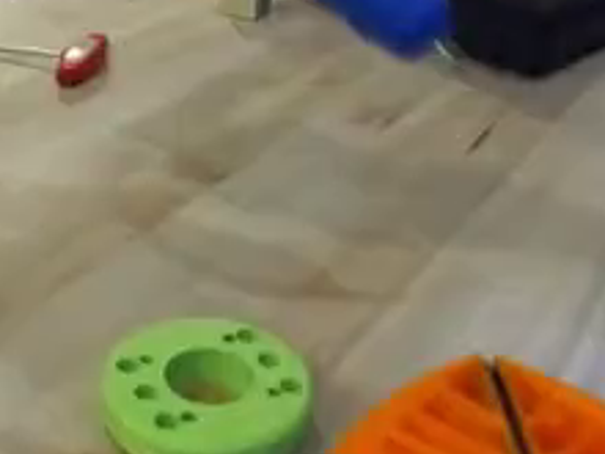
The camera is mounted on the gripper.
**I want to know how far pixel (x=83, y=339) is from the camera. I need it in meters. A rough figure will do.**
0.46

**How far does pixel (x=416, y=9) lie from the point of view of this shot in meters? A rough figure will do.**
0.47

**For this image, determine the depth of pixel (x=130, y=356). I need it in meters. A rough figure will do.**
0.42

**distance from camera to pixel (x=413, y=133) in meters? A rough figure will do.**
0.70

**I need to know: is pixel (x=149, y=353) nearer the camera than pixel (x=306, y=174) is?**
Yes

